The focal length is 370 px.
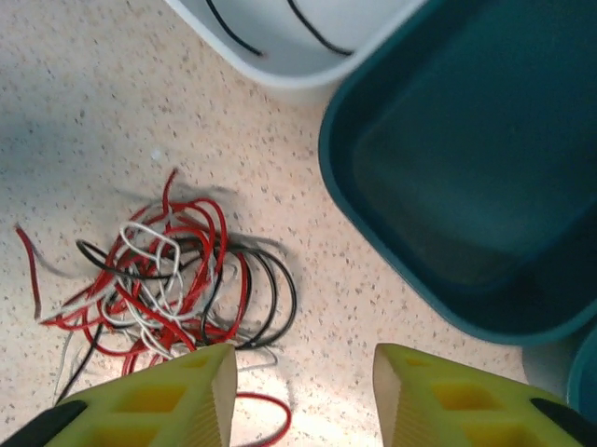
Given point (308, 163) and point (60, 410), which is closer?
point (60, 410)

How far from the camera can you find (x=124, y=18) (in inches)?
10.26

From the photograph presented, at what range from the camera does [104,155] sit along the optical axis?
26.0 centimetres

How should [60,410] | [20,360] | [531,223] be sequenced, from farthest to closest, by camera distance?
[20,360], [531,223], [60,410]

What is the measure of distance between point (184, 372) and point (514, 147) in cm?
24.1

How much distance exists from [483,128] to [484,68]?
0.131ft

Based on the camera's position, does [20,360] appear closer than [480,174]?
No

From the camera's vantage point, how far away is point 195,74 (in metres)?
0.255

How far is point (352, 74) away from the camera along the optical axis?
0.181 meters

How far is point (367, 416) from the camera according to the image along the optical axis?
0.788 feet

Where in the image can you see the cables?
(168, 289)

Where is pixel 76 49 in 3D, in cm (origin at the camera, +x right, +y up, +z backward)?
(-16.3, 12.9, -26.3)

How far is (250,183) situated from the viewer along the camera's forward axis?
251 millimetres

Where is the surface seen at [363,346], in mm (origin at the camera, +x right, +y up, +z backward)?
(42, -80, -242)

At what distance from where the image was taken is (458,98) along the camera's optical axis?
0.237 m

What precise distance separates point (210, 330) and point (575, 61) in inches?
11.62

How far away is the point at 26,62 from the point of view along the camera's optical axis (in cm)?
26.6

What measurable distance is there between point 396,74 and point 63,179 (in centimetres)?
23.9
